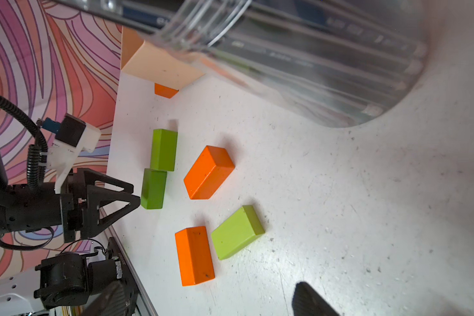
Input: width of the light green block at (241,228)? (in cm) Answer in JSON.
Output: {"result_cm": 3.2}
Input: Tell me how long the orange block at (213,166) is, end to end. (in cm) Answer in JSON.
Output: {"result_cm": 6.7}
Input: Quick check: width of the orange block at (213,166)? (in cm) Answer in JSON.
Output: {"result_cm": 3.9}
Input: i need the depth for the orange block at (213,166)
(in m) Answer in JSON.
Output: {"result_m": 0.232}
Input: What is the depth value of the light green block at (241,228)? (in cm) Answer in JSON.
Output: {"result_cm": 21.4}
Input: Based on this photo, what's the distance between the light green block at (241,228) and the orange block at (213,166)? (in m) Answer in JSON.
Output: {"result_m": 0.066}
